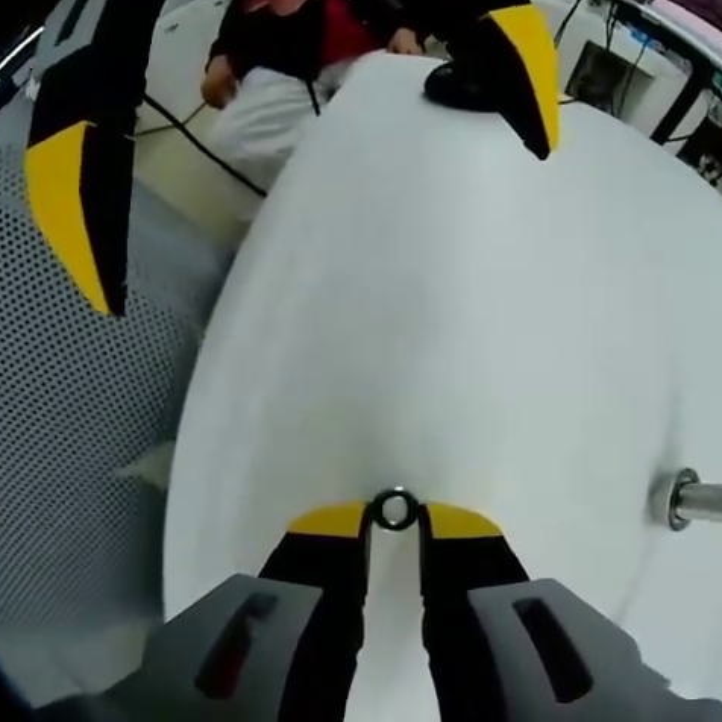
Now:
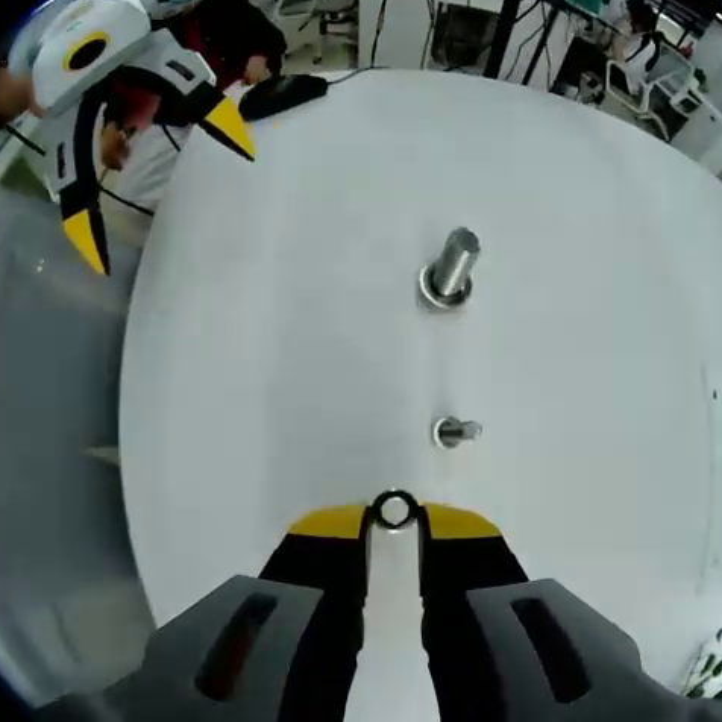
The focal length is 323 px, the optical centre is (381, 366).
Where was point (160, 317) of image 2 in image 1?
[256, 422]
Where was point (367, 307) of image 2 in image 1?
[602, 512]
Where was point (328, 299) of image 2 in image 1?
[564, 493]
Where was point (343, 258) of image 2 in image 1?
[594, 428]
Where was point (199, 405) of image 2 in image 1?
hidden
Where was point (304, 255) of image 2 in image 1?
[546, 404]
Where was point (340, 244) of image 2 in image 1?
[593, 401]
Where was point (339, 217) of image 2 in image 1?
[595, 348]
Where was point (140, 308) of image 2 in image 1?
[215, 382]
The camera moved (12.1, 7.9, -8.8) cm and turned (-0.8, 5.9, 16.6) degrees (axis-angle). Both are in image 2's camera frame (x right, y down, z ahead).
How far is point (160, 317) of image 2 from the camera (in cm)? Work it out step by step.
Same point in image 1: (256, 422)
Lens distortion: too large to triangulate
Estimated depth ≈ 21.5 cm
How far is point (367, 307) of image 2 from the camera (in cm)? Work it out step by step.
Same point in image 1: (602, 512)
Lens distortion: too large to triangulate
Estimated depth ≈ 21.9 cm
